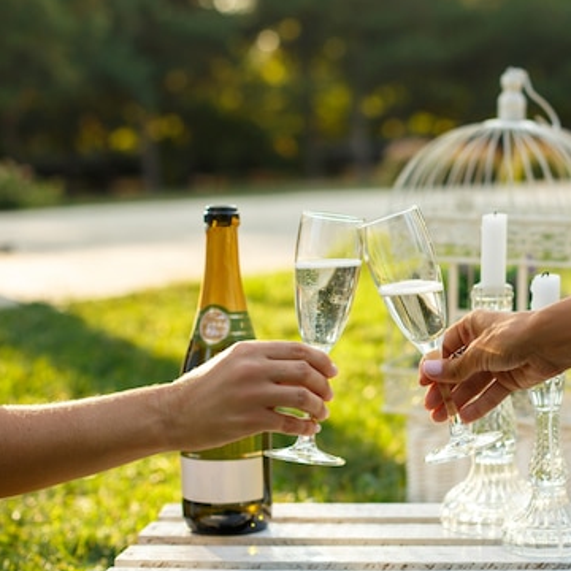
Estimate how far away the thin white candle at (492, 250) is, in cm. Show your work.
Endpoints: (494, 212), (493, 287)
Actual size ≈ 14.4 cm
Size in the image = sqrt((494 - 493)^2 + (287 - 212)^2) = 75 px
Focal length ≈ 1180 px
Distance from the camera = focal length * actual size / size in the image = 1180 * 14.4 / 75 = 226.6 cm
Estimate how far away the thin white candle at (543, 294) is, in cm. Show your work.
Endpoints: (545, 272), (544, 307)
Actual size ≈ 6.5 cm
Size in the image = sqrt((545 - 544)^2 + (307 - 272)^2) = 35 px
Distance from the camera = focal length * actual size / size in the image = 1180 * 6.5 / 35 = 219.1 cm
